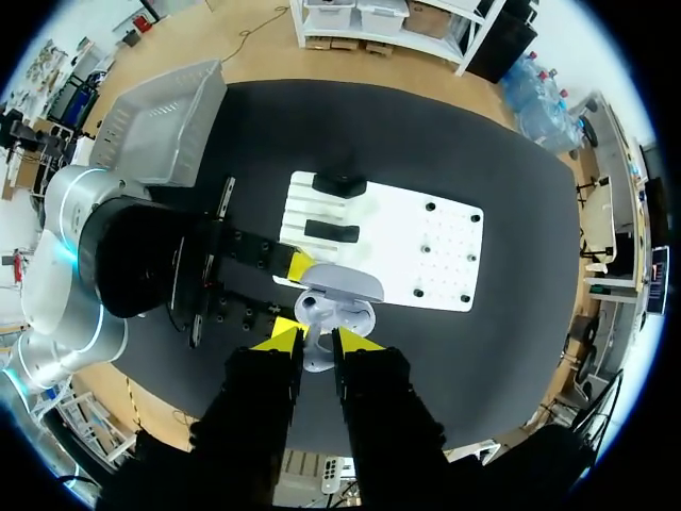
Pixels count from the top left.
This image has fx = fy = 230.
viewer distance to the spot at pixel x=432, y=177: 30 centimeters
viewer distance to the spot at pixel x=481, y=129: 30 centimeters
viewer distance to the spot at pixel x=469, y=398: 28 centimeters
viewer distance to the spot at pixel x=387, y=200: 30 centimeters
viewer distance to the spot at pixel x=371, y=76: 109 centimeters
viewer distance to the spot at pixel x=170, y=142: 33 centimeters
